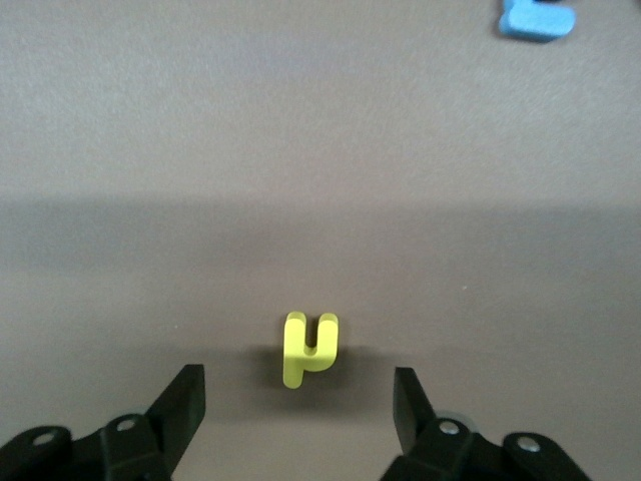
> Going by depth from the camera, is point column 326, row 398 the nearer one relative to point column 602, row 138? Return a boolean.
False
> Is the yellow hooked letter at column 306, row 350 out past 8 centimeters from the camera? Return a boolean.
True
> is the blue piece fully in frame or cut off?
cut off at the top edge
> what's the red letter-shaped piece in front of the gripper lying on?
The letter-shaped piece in front of the gripper is yellow, not red, and it's on a plain greyish surface.
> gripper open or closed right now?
It's open, with a wide gap between the two black fingers.
